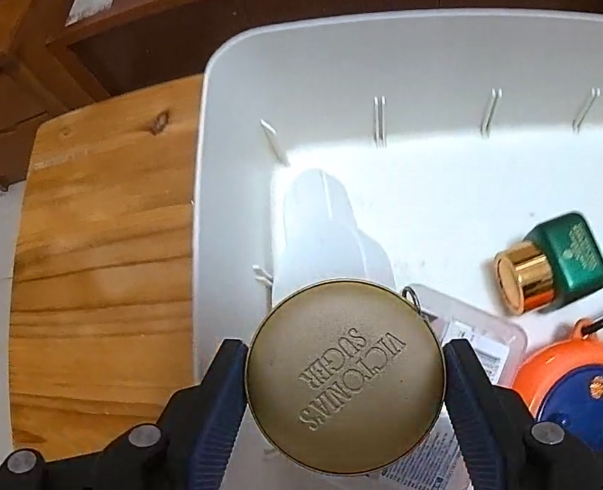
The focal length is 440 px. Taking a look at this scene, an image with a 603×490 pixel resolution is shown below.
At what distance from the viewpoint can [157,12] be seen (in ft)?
2.556

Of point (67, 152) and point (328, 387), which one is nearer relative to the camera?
point (328, 387)

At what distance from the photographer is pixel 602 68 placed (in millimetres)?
163

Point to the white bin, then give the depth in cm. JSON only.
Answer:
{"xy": [484, 48], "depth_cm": 16.1}

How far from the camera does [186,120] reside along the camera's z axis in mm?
254

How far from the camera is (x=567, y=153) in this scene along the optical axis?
0.675ft

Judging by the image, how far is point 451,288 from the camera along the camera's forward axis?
0.643ft

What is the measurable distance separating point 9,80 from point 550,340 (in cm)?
98.5

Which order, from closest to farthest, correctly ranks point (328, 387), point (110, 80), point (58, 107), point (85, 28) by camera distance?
1. point (328, 387)
2. point (85, 28)
3. point (58, 107)
4. point (110, 80)

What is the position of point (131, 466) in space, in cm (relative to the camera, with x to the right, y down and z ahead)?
(-3.2, 4.0, 6.9)

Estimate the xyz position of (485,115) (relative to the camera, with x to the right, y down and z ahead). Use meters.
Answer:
(0.093, -0.067, 0.204)

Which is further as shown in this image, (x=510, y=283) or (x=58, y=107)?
(x=58, y=107)

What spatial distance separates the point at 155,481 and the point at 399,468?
0.106 m

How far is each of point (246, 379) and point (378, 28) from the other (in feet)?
0.441

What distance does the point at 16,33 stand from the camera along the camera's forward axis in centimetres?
66.3

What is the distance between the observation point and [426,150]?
21.9 centimetres

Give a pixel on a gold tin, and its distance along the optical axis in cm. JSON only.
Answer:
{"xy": [345, 377], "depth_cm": 10.4}

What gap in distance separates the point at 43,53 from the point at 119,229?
2.638 feet

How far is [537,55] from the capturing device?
0.530 ft
